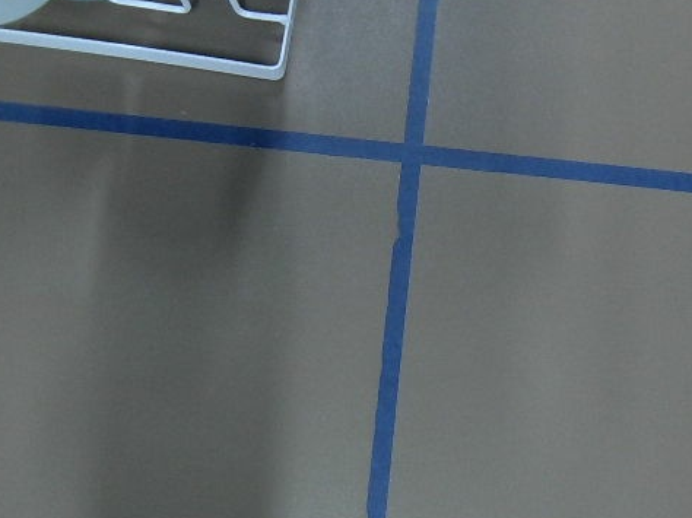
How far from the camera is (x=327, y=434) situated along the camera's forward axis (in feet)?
1.090

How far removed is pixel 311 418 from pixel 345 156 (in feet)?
0.435

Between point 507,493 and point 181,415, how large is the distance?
0.166m

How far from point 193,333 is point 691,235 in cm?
25.7

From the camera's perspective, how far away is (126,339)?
33.7 cm

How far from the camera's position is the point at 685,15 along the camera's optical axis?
35.2 cm

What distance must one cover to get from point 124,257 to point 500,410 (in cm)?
20.3

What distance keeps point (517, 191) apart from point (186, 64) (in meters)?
0.181

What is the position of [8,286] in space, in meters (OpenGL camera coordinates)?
(-0.169, -0.014, -0.339)

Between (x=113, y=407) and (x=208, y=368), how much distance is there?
1.98 inches

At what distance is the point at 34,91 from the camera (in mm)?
348

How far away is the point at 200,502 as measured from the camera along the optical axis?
329mm

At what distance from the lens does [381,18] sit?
35.2 centimetres

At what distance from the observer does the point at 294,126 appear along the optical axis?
0.347m

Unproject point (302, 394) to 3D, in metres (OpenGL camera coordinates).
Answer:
(-0.021, -0.068, -0.334)

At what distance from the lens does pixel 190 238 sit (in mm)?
341

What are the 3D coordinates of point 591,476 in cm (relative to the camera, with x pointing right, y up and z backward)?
(12.2, -10.8, -33.0)

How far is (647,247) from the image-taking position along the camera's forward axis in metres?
0.341
